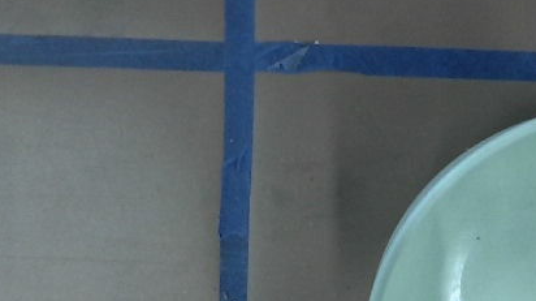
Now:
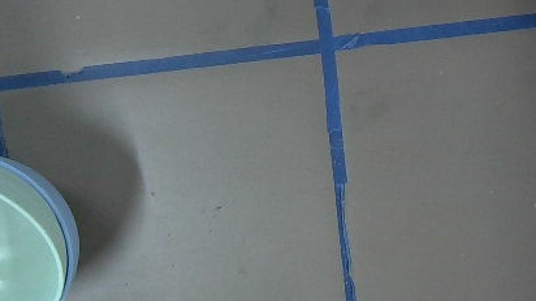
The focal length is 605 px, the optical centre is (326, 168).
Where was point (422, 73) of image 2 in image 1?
[429, 145]
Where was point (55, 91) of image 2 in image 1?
out of view
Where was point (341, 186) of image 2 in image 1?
out of view
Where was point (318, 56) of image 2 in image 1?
[219, 77]
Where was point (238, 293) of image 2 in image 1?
out of view
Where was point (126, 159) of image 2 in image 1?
out of view
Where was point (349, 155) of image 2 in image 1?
[257, 289]
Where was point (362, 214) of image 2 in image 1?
out of view
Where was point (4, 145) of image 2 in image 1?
out of view
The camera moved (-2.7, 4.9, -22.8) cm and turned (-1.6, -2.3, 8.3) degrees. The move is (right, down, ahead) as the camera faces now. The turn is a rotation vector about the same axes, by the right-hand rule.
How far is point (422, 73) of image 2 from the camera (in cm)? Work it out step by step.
In image 1: (429, 145)
Lens distortion: small
Without the rotation = (429, 145) rotated by (1.6, 2.3, -8.3) degrees = (449, 111)
Disparity in y = 111 - 73 = 38 px
Pixels from centre = 111 - 168 = -57 px
Depth = (focal length * move down - pixels from centre * move ahead) / disparity = (605 * 4.9 - (-57) * (-22.8)) / 38 = (2964.5 - 1299.6) / 38 = 1664.9 / 38 = 43.8 cm
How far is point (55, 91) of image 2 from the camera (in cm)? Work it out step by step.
In image 1: out of view, so can't triangulate
Estimated depth ~ 43.6 cm
